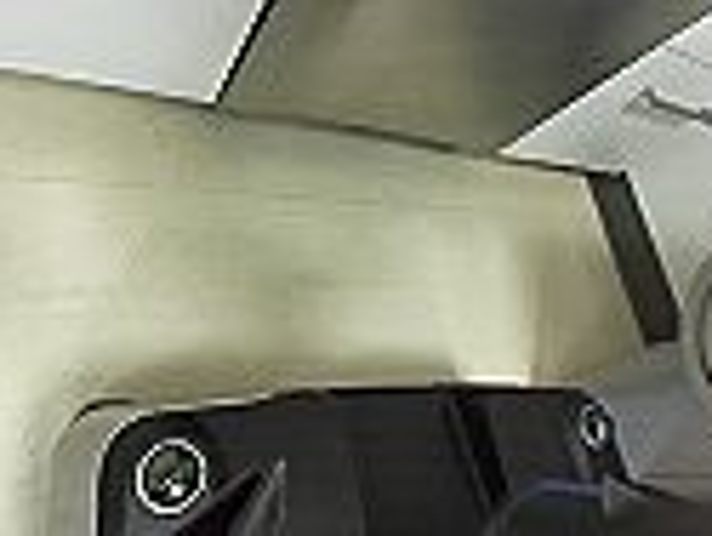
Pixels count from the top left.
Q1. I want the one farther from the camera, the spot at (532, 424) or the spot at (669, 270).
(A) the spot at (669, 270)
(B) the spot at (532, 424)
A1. (A) the spot at (669, 270)

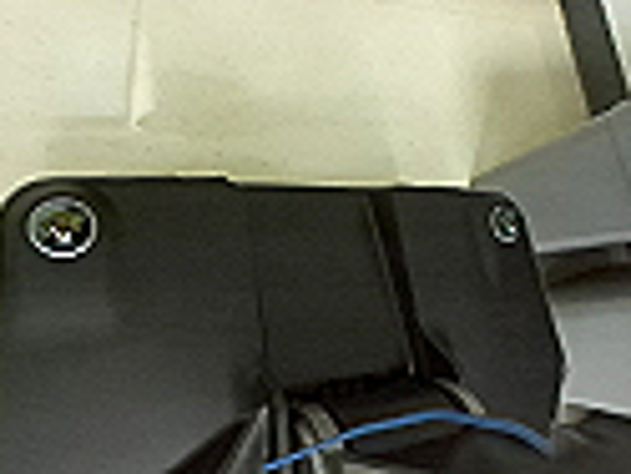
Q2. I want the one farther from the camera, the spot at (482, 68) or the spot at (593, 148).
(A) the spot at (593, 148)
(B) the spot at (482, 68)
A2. (B) the spot at (482, 68)

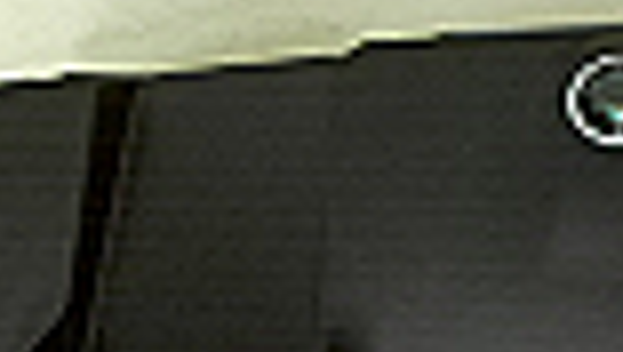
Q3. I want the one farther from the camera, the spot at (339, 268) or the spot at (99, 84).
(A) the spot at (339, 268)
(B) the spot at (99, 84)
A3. (B) the spot at (99, 84)

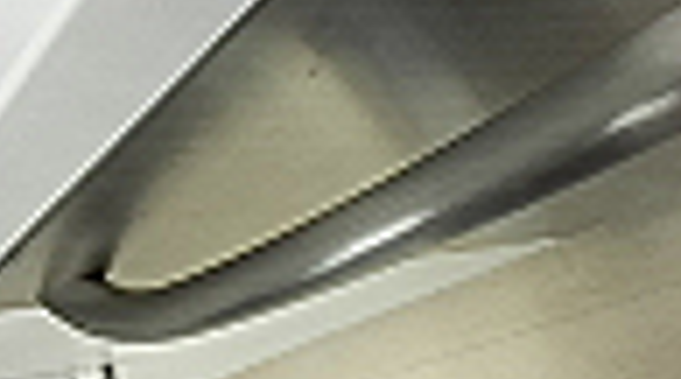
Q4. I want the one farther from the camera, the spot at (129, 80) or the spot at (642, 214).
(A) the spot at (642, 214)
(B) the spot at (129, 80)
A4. (A) the spot at (642, 214)

